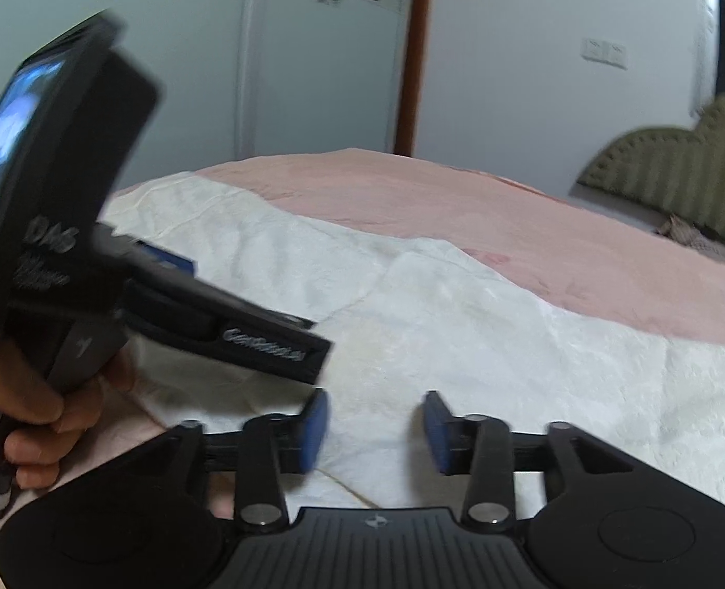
The point at [79, 446] has a depth from the camera of 132 mm.
Of the point at [524, 266] and the point at [526, 24], the one farther from the camera is the point at [526, 24].
The z-distance from the camera to the point at [675, 172] is 938 mm.
The vector from the point at [526, 24] to the point at [675, 172] has a length of 767 mm.
The point at [587, 70] has a depth from the camera of 1042 mm.
Relative to the camera, the point at [162, 406] sits at a depth of 149 mm.
The distance of the point at [162, 406] from the point at [524, 266] is about 325 mm.
The camera is separated from the point at [340, 145] by 1317 mm.
